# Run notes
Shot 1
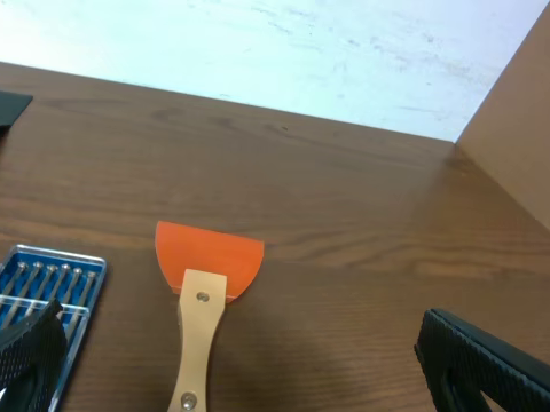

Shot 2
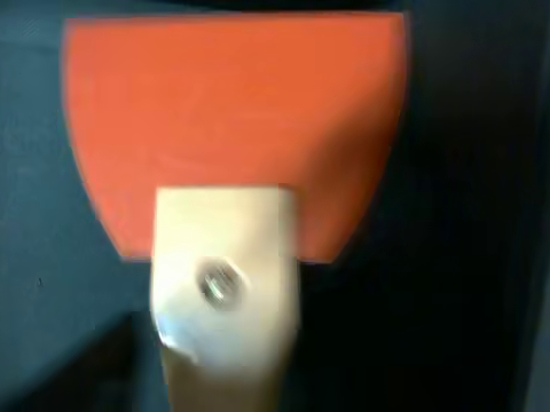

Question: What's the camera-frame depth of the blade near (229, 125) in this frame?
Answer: 8.3 cm, roughly.

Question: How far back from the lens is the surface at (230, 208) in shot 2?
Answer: Maybe 8.3 cm.

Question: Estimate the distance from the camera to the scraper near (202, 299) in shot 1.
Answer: About 28.0 cm from the camera.

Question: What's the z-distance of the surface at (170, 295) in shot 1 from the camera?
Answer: Approximately 28.6 cm.

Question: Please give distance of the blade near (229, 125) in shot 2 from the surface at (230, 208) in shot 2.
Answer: Looks like 1.9 cm.

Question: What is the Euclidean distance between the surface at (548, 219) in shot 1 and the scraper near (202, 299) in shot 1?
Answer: It comes to 52.5 cm.

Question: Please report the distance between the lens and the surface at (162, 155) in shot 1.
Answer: Maybe 43.2 cm.

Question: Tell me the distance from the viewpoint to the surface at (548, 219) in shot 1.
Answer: Its depth is about 56.2 cm.

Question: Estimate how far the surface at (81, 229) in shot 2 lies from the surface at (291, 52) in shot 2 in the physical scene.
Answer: It's about 9.0 cm.

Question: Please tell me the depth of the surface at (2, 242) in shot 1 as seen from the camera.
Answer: Maybe 27.4 cm.

